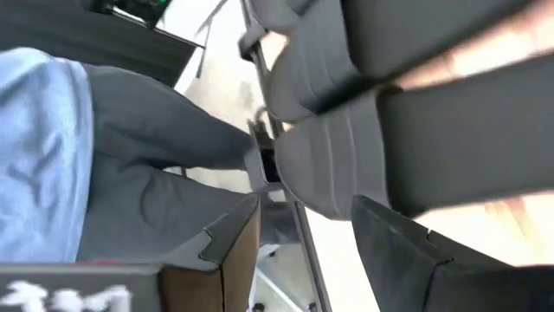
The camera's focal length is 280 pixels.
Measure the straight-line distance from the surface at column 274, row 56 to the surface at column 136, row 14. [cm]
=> 42.5 cm
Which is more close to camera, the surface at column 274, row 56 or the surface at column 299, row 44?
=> The surface at column 299, row 44
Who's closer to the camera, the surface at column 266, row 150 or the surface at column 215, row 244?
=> The surface at column 215, row 244
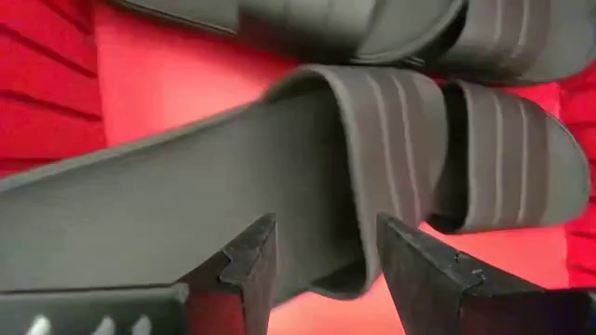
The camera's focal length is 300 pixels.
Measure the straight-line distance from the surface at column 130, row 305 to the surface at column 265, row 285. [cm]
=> 4.9 cm
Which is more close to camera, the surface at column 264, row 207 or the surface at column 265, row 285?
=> The surface at column 265, row 285
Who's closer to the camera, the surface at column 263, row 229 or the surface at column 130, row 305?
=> The surface at column 130, row 305
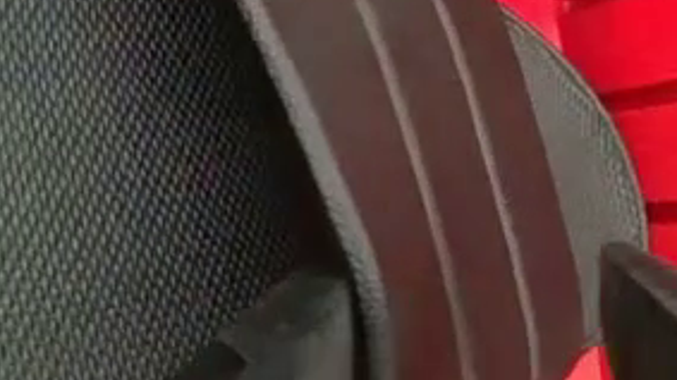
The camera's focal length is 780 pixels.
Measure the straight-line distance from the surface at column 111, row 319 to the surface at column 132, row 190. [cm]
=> 1.8 cm
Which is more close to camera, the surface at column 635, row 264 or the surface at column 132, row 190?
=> The surface at column 635, row 264
